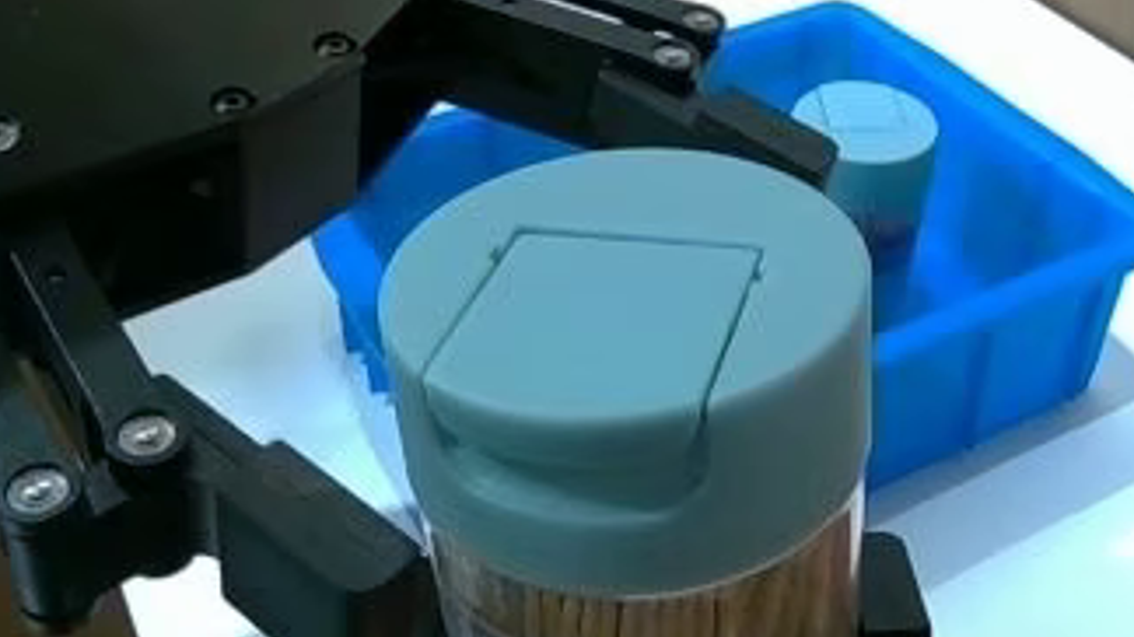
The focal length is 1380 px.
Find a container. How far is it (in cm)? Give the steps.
Location: (621, 330)
Opposite edges: (432, 529), (858, 506)
Apparent span = √((858 - 432)² + (529 - 506)²) = 427 px
Actual span ≈ 3.9 cm
Distance from the camera = focal length × actual span / apparent span = 1380 × 3.9 / 427 = 12.6 cm
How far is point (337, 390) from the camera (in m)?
0.47
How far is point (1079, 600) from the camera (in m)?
0.41
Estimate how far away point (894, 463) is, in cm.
44.1
